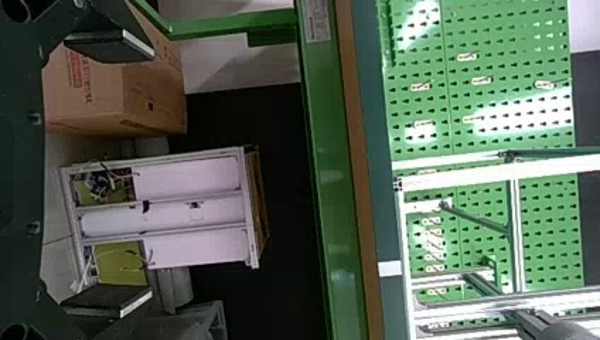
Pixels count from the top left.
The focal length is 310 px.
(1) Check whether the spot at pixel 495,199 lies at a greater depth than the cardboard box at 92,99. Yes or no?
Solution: Yes.
